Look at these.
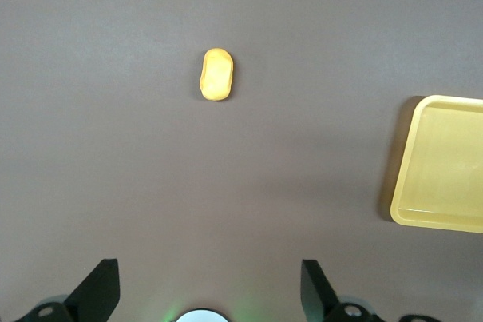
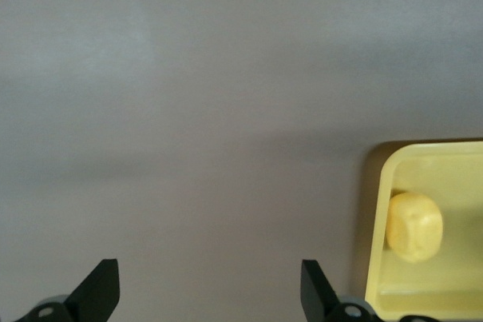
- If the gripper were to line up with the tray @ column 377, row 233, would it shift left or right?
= right
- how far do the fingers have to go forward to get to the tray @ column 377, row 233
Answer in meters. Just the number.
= 0.23
